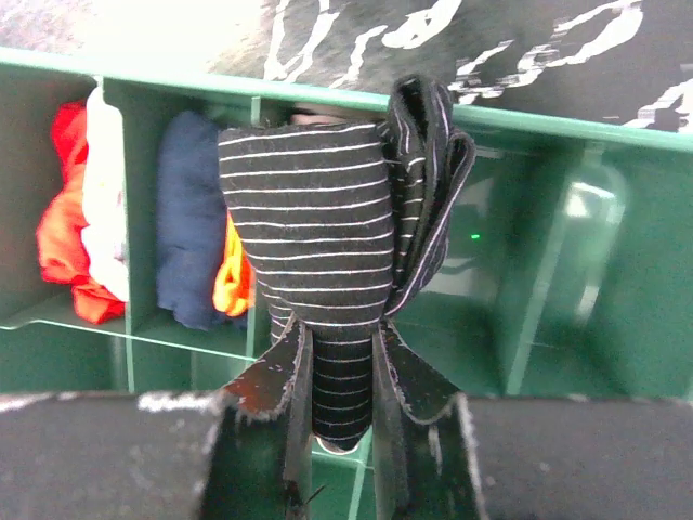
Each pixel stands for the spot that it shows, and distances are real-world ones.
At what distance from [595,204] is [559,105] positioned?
0.055 metres

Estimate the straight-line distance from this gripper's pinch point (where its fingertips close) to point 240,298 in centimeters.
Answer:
5.9

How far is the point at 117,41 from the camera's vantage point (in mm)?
225

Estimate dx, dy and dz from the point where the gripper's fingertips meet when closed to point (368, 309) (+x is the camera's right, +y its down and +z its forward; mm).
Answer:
(7, -7, -34)

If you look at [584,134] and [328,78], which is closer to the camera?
[584,134]

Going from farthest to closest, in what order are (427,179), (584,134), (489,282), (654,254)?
(489,282) → (654,254) → (584,134) → (427,179)

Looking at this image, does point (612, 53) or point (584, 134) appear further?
point (612, 53)

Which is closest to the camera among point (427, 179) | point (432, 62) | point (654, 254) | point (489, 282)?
point (427, 179)

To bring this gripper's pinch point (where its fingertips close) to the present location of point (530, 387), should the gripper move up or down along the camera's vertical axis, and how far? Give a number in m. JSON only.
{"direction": "down", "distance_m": 0.043}

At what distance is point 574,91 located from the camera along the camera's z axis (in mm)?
210

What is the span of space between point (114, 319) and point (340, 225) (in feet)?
0.514

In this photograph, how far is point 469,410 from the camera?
0.108 feet

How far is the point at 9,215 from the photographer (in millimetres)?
191

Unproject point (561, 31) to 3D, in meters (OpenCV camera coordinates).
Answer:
(0.102, -0.112, 0.202)

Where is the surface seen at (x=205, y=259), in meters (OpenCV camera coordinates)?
(-0.065, -0.002, 0.189)

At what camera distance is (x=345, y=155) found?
0.349ft

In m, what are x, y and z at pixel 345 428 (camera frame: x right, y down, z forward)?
(-0.001, 0.048, 0.124)

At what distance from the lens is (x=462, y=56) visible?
21.0 centimetres

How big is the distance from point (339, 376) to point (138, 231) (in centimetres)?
12.4

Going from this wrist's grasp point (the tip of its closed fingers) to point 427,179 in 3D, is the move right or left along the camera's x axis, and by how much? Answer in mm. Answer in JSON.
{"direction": "right", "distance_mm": 22}

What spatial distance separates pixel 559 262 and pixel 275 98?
0.569ft

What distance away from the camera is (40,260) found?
7.55 inches

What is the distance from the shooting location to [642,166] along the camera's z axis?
0.653 feet

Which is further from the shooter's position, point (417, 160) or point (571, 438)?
point (417, 160)

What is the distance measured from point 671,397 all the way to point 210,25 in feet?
0.889

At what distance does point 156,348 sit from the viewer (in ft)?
0.741

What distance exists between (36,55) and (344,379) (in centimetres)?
16.0
